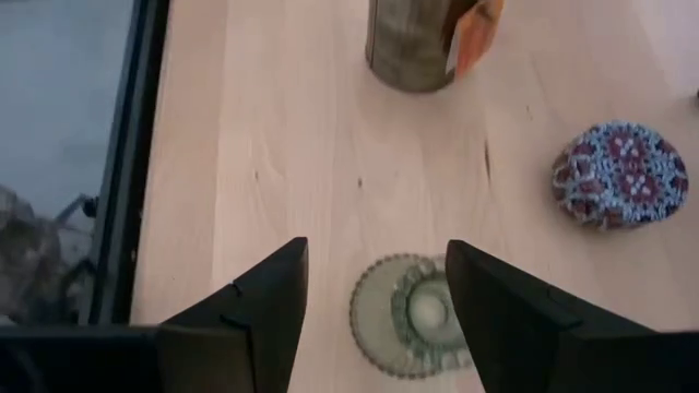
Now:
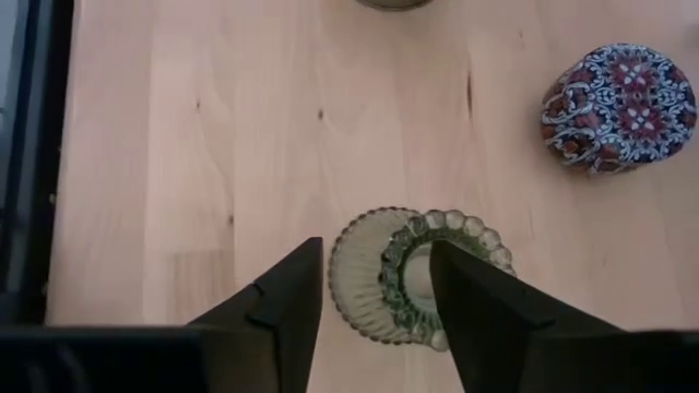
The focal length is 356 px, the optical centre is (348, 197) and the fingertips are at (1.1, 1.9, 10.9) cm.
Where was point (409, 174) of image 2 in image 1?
[437, 231]
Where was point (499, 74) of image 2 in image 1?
[512, 145]
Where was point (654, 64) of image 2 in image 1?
[645, 138]
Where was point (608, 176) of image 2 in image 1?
[617, 234]
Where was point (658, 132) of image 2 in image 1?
[654, 196]
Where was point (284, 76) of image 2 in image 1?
[328, 151]
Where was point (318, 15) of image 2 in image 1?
[355, 100]
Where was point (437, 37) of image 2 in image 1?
[457, 115]
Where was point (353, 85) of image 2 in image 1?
[386, 157]
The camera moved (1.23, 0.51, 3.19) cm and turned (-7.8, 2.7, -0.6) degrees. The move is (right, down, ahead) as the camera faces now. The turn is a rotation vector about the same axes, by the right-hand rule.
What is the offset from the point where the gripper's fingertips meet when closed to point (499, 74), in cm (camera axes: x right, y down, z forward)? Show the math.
Match in image 1: (512, 145)
Lens distortion: small
Corrected for the turn = (512, 145) rotated by (7.8, -2.7, 0.6) degrees = (497, 97)
Shift in y = 97 − 74 = 23 px
Pixels from centre = 97 − 197 = -100 px
Depth = (focal length × move down − pixels from centre × move ahead) ÷ shift = (356 × 0.51 − (-100) × 3.19) ÷ 23 = (181.56 − (-319)) ÷ 23 = 500.56 ÷ 23 = 21.8 cm
Right of the camera = (x − centre x) × depth ÷ focal length = (499 − 348) × 21.8 ÷ 356 = 9.2 cm
Down from the camera = (y − centre y) × depth ÷ focal length = (74 − 197) × 21.8 ÷ 356 = -7.5 cm
From the fingertips = (right, down, depth) − fingertips = (9.2, -7.5, 21.8) − (1.1, 1.9, 10.9) = (8.1, -9.4, 10.9) cm
Is that point where the fingertips would close? no
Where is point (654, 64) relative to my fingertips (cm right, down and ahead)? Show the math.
Match in image 1: (645, 138)
Lens distortion: small
Corrected for the turn = (645, 138) rotated by (7.8, -2.7, 0.6) degrees = (627, 93)
Shift in y = 93 − 64 = 29 px
Pixels from centre = 93 − 197 = -104 px
Depth = (focal length × move down − pixels from centre × move ahead) ÷ shift = (356 × 0.51 − (-104) × 3.19) ÷ 29 = (181.56 − (-331.76)) ÷ 29 = 513.32 ÷ 29 = 17.7 cm
Right of the camera ≈ 15.4 cm
Down from the camera ≈ -6.7 cm
From the fingertips = (right, down, depth) − fingertips = (15.4, -6.7, 17.7) − (1.1, 1.9, 10.9) = (14.3, -8.6, 6.8) cm
Is that point where the fingertips would close? no
